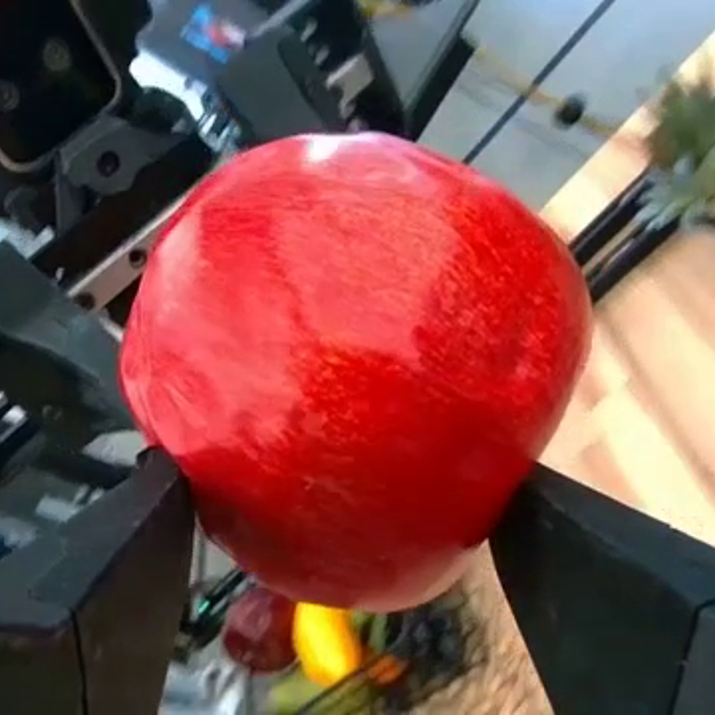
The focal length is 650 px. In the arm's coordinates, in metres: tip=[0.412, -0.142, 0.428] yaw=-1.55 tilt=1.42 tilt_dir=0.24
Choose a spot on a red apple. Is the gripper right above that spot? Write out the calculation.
Red apple: pixel (358, 336)
Spot straight below the gripper: (346, 472)
Gap right in the image ~ 0.025 m
Gap up in the image ~ -0.007 m (measured in the arm's xy plane; from this camera angle, the point appears above the landing spot)
Image right, in the arm's axes = (cos(yaw), sin(yaw)) = (cos(-1.55), sin(-1.55)) = (0.021, -1.000)
Image up, in the arm's axes = (-sin(yaw), cos(yaw)) = (1.000, 0.021)
Move = gap right * image right + gap up * image up = 0.025 * (0.021, -1.000) + (-0.007) * (1.000, 0.021) = (-0.006, -0.025) m
Target = tip + move = (0.412, -0.142) + (-0.006, -0.025) = (0.406, -0.167) m
Length of the move = sqrt((-0.006)**2 + (-0.025)**2) = 0.026 m
Lined up (within 0.02 m)? 0.026 >= 0.02, so no
